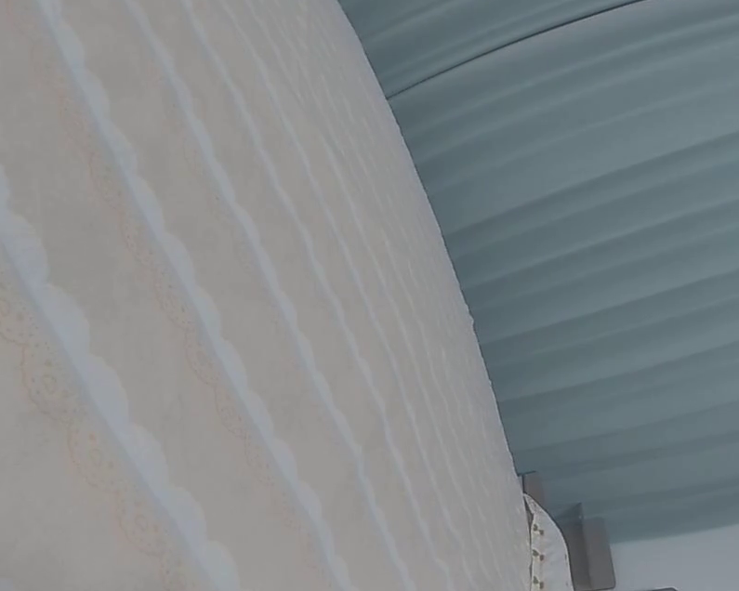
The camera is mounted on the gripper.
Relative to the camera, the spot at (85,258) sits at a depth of 0.5 feet.
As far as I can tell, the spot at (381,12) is 4.5 feet from the camera.
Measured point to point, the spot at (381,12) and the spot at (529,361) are 3.7 feet apart.
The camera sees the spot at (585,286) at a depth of 4.8 feet.
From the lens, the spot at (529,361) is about 5.1 feet away.
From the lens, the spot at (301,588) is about 0.7 feet away.
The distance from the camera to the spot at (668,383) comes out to 4.9 feet.
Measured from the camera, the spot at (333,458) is 1.0 feet away.
